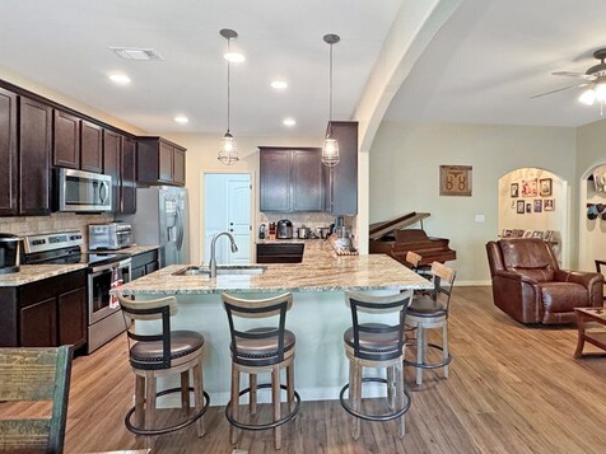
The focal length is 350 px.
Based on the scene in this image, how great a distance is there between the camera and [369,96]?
3.57m

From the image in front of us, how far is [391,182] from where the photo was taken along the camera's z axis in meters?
6.17

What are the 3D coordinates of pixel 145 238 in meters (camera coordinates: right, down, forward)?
(-2.19, 0.15, 5.27)

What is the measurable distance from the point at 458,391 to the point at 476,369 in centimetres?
46

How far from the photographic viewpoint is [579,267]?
6.02m

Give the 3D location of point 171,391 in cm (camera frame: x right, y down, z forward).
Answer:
(-85, 108, 247)

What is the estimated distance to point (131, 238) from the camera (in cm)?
517

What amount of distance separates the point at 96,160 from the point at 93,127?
384 millimetres

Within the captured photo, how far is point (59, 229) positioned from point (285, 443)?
3.72 meters

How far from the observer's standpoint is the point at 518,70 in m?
3.45

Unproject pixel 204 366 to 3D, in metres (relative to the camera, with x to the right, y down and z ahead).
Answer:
(-0.72, 1.05, 2.77)

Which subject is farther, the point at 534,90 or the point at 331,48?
the point at 534,90

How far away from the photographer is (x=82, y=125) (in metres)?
4.17

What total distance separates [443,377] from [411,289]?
1.13 meters

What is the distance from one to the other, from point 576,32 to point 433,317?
8.62ft

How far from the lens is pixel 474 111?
5.20m

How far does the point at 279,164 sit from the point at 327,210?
1146 millimetres

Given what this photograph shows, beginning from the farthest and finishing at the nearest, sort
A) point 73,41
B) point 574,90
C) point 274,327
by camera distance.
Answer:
1. point 574,90
2. point 73,41
3. point 274,327

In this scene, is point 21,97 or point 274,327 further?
point 21,97

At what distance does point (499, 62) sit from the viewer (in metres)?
3.28

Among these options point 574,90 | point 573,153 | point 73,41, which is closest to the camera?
point 73,41

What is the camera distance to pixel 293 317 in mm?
2747
